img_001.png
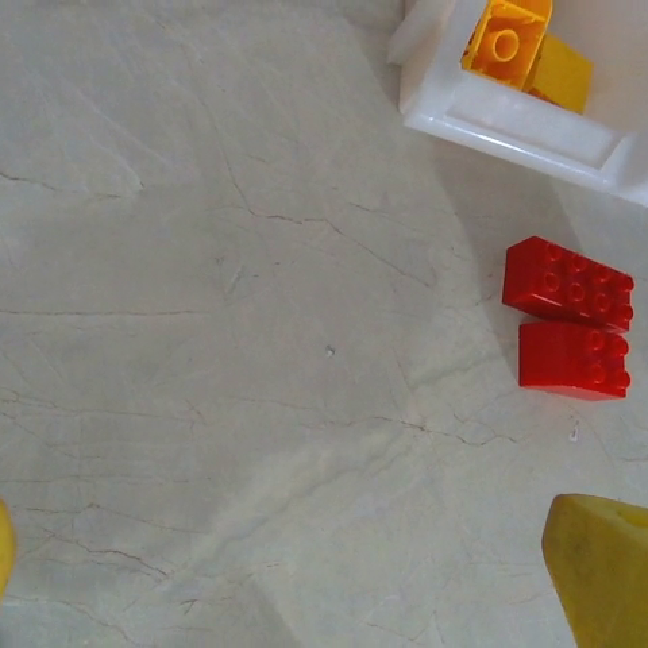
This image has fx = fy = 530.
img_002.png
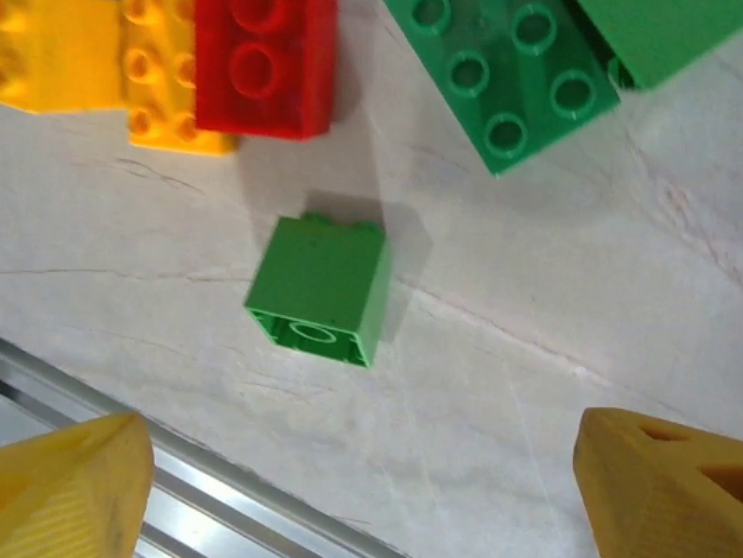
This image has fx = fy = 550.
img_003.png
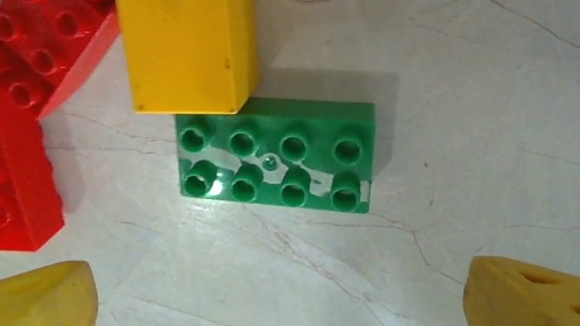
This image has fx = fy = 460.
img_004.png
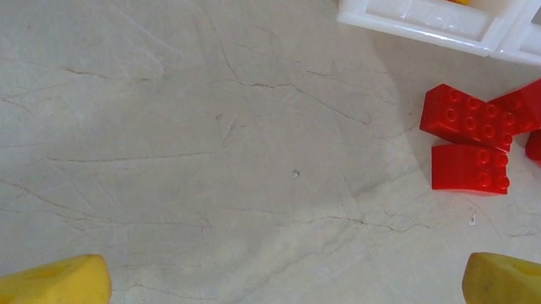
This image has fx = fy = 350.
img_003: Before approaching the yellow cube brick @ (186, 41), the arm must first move 2.5 centimetres to the left and 3.5 centimetres up.
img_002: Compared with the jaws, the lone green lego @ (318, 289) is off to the left.
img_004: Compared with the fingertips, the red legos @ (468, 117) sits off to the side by 13.0 centimetres to the right.
